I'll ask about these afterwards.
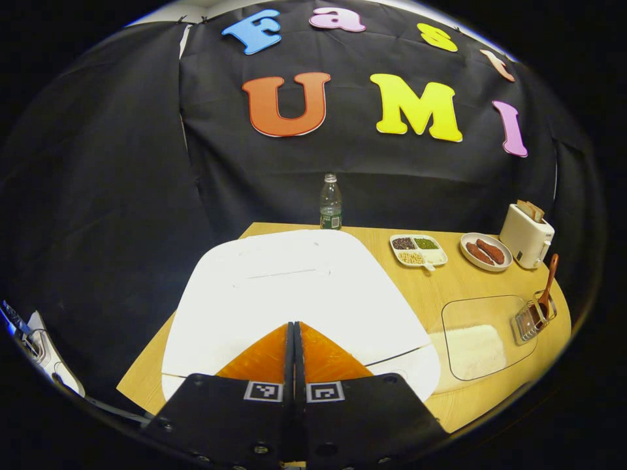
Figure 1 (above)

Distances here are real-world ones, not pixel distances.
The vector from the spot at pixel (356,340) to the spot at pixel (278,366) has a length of 9.9 cm.
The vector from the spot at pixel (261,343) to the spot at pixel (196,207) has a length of 82.4 cm.
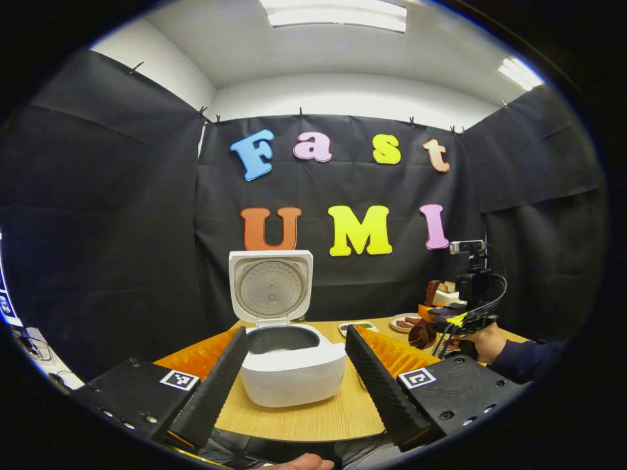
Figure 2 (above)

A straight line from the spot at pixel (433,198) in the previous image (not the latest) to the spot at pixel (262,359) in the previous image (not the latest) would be 82.5 cm long.
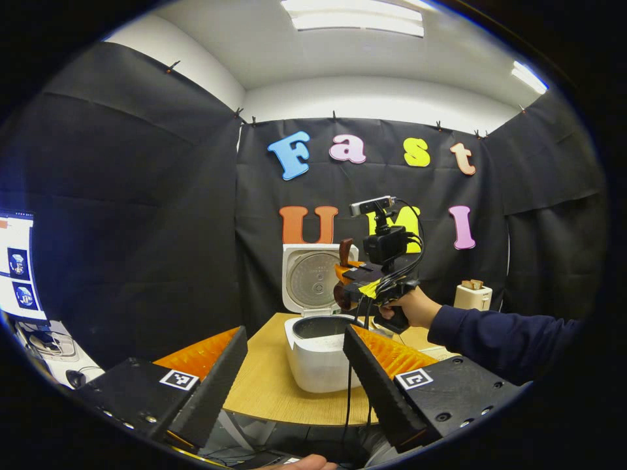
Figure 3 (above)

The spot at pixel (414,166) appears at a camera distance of 112.8 cm.
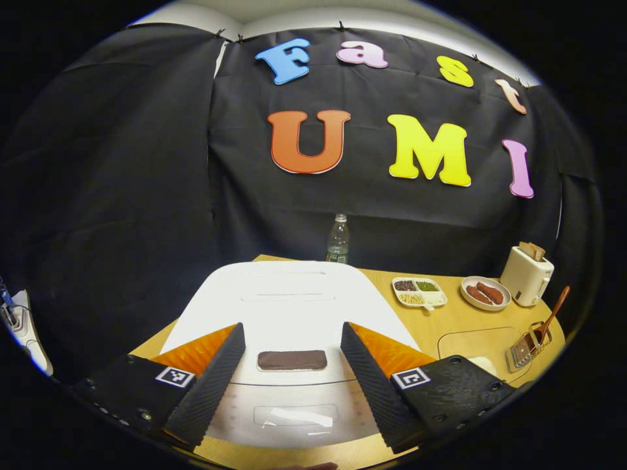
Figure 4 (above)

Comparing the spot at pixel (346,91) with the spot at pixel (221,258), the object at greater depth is the spot at pixel (221,258).
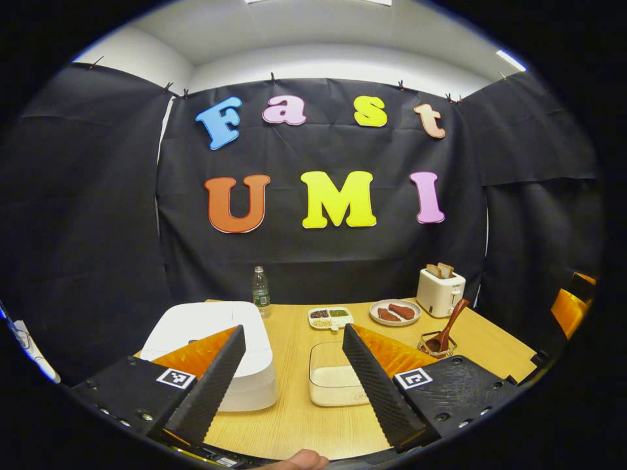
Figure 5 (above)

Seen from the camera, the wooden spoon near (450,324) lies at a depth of 37.0 cm.
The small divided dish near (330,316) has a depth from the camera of 71.8 cm.
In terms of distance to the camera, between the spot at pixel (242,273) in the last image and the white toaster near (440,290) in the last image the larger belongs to the spot at pixel (242,273) in the last image.
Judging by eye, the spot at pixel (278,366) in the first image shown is 9.0 cm from the camera.
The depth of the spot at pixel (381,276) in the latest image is 97.4 cm.
